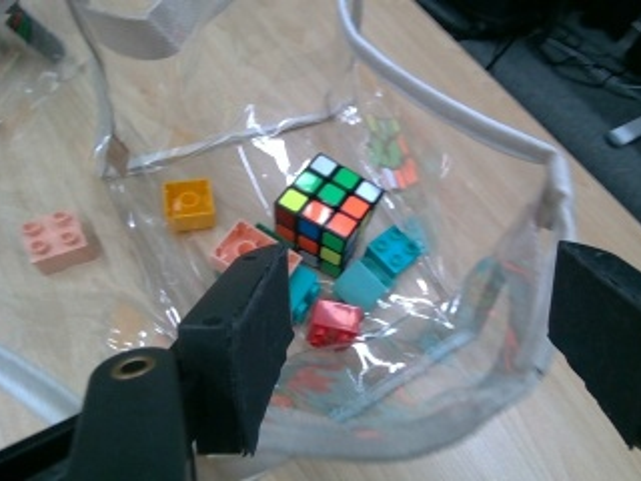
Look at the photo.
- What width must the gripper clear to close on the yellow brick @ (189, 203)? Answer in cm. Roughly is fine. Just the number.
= 3
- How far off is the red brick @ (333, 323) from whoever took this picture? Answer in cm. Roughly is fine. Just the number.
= 28
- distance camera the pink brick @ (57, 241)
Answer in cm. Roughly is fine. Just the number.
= 28
